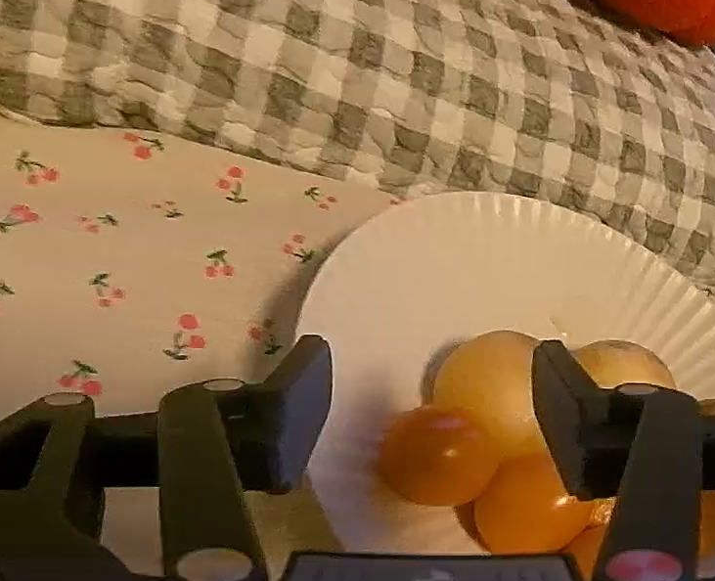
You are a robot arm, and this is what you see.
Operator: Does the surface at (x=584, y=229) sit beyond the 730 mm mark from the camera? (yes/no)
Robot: No.
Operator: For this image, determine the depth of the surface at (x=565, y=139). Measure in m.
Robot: Maybe 0.340 m.
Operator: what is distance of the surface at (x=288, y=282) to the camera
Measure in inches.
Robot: Approximately 10.9 in.
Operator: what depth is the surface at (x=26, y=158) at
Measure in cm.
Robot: Around 26.5 cm.
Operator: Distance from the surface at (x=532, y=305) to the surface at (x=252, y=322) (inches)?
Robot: Around 4.4 in.
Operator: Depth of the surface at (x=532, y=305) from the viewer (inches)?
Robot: I'd estimate 11.5 in.
